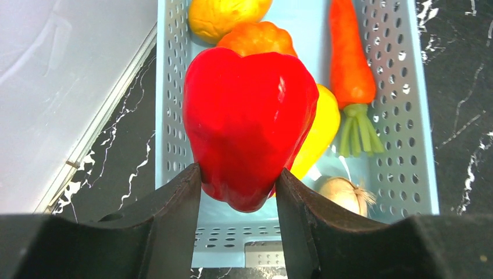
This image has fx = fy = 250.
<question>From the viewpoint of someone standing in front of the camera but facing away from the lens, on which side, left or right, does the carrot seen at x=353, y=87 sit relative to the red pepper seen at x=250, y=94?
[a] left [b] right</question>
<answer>b</answer>
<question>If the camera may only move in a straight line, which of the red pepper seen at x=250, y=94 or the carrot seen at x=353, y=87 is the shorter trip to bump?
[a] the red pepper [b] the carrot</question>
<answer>a</answer>
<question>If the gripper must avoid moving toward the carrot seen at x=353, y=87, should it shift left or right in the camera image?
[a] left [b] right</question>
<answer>a</answer>
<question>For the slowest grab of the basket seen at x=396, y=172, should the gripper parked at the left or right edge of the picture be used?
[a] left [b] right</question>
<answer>a</answer>
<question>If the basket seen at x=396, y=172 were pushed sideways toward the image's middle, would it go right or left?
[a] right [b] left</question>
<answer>b</answer>
